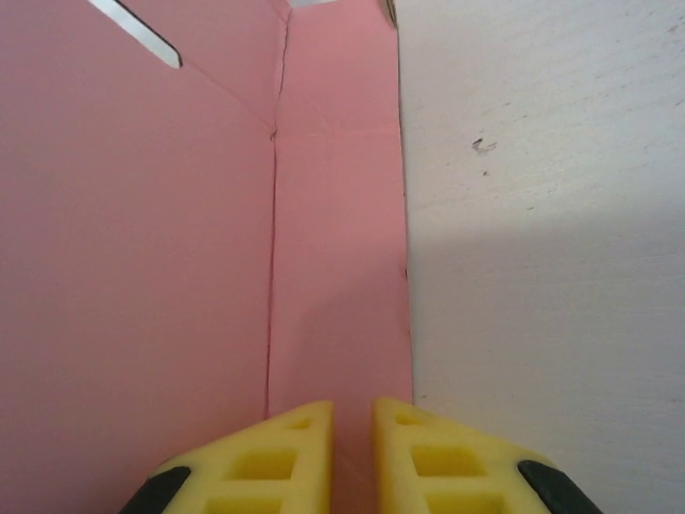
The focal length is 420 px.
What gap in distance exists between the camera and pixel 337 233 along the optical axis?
0.103 metres

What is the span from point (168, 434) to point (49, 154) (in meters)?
0.052

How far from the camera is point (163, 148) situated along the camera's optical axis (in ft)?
0.272

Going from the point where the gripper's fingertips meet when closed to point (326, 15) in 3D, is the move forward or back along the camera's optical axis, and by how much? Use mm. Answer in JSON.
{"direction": "forward", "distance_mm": 26}

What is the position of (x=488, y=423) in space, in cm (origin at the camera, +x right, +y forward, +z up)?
(2.9, 8.4, -3.4)

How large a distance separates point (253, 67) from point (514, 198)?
2.94 inches

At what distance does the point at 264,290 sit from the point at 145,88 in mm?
52

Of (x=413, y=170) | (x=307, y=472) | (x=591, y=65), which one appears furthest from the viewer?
(x=413, y=170)

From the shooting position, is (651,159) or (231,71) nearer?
(651,159)

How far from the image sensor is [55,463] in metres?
0.061

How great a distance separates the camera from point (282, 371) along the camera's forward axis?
0.337 ft

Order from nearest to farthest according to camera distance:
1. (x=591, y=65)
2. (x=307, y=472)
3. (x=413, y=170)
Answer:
(x=307, y=472) < (x=591, y=65) < (x=413, y=170)

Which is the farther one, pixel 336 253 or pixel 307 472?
pixel 336 253

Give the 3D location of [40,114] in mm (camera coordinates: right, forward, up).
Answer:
(-46, 62, 21)

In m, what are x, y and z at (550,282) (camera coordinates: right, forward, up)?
(0.041, 0.083, -0.005)

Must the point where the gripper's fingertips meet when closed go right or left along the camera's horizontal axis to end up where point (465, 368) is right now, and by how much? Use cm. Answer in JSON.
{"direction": "right", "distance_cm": 2.5}

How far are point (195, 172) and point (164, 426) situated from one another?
5.1cm

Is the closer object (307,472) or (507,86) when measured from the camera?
(307,472)

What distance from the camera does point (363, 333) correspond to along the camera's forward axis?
9.6cm

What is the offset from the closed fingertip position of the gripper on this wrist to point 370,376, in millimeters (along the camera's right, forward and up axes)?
(5, 0, 9)

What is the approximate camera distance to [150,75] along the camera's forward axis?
0.081m

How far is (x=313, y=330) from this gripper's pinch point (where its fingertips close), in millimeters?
21

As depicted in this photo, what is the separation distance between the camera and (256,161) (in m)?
0.110

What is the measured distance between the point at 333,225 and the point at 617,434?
0.071 meters

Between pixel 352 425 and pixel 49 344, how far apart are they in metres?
0.062

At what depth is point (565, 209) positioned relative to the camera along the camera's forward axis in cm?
8.3

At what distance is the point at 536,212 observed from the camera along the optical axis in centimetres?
8.7
